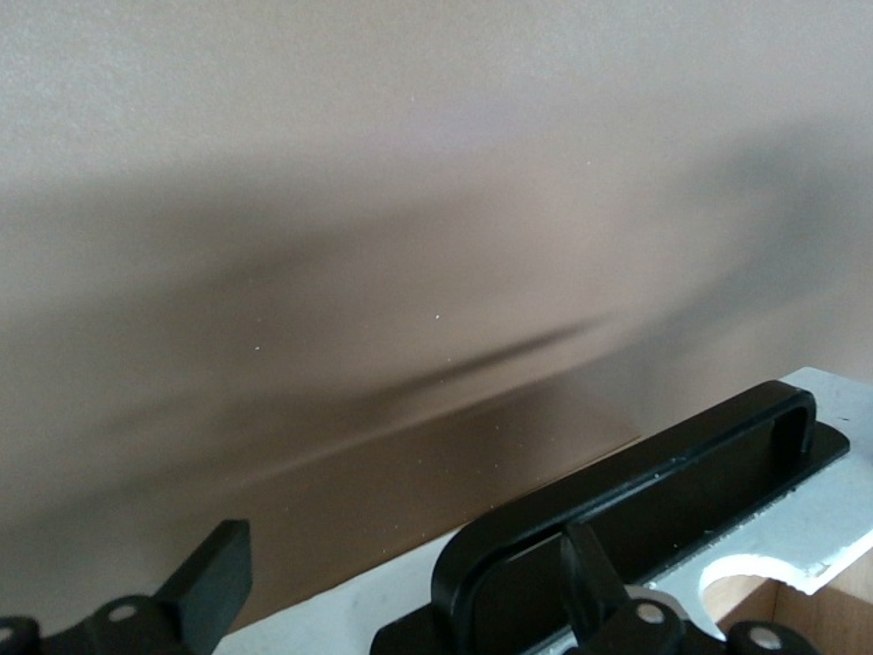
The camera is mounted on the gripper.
Straight-line range from the fingertips to the handle seen at (641, 476): 0.078 m.
